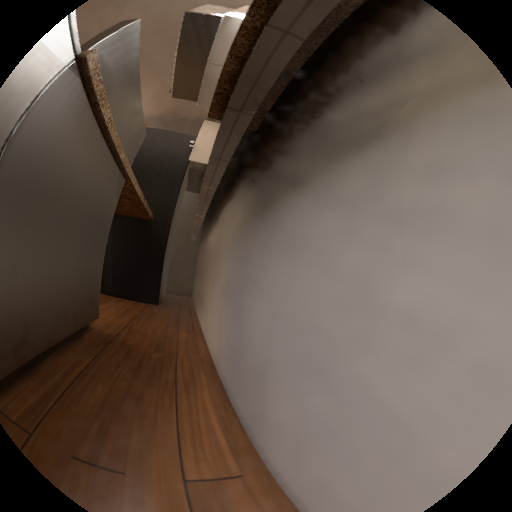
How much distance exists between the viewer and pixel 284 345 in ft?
0.953

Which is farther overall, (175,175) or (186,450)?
(175,175)

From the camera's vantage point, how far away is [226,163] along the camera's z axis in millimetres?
755

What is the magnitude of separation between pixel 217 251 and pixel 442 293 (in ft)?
3.549

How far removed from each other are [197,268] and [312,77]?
256.0 centimetres

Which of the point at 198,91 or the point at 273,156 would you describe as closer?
the point at 273,156

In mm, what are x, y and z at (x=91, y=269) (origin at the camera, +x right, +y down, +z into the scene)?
(-819, 67, 658)

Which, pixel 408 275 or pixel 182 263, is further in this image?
pixel 182 263

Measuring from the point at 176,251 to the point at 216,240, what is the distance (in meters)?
1.907

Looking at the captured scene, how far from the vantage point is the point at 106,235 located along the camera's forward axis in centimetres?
79.0

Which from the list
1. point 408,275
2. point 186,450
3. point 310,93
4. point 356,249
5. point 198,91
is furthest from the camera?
point 198,91

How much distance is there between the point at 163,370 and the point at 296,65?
1.130 metres

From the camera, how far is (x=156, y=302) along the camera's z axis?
1.719m

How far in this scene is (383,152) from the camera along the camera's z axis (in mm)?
158

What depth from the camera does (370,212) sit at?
17.8cm

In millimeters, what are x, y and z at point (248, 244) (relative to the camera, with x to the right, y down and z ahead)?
(-23, -35, 566)

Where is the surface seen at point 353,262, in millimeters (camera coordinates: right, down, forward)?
(114, 8, 195)

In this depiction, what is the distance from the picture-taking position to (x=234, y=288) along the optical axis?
0.627 meters

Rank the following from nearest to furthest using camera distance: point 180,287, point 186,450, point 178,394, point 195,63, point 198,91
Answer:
point 186,450 < point 178,394 < point 195,63 < point 198,91 < point 180,287

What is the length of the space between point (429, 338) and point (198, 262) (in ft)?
8.742

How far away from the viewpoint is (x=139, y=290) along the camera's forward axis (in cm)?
165.9

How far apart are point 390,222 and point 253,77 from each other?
1.576 ft

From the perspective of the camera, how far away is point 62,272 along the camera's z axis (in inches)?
16.22
